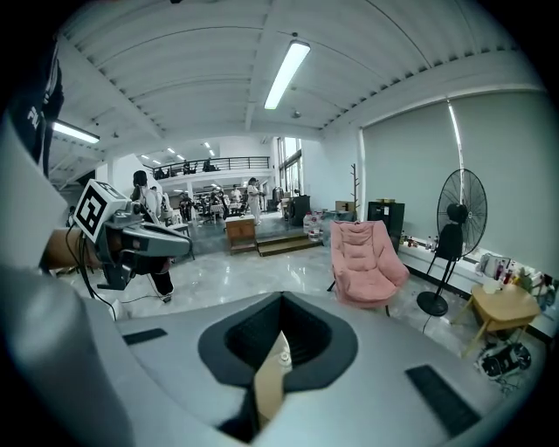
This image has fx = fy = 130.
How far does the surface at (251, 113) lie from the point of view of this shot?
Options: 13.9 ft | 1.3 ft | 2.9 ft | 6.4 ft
6.4 ft
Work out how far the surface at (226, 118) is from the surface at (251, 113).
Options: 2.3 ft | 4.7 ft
2.3 ft
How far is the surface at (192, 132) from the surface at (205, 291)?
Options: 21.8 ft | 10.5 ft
10.5 ft
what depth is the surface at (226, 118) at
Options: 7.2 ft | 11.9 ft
7.2 ft
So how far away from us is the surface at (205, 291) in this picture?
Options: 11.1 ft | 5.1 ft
5.1 ft
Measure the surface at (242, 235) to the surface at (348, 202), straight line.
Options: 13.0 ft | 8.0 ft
8.0 ft
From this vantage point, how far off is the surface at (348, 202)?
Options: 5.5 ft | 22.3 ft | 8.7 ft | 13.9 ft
8.7 ft
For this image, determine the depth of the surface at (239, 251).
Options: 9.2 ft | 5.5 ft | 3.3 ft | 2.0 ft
9.2 ft
